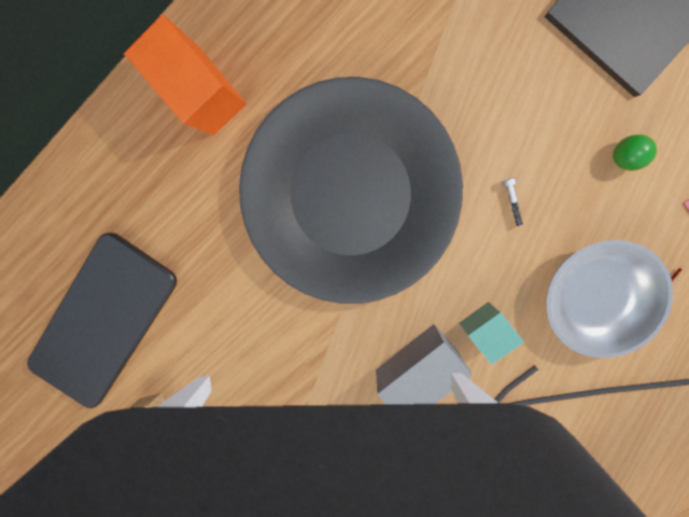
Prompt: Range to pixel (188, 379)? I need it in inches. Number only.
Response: 13

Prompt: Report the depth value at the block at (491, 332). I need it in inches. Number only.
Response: 11

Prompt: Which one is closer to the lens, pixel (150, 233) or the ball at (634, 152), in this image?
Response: ball at (634, 152)

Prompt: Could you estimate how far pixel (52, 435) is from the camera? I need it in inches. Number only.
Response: 14

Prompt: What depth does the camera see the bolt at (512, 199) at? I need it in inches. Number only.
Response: 12

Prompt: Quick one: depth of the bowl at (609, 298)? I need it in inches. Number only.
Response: 12

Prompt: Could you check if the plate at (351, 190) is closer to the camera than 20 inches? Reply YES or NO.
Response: YES

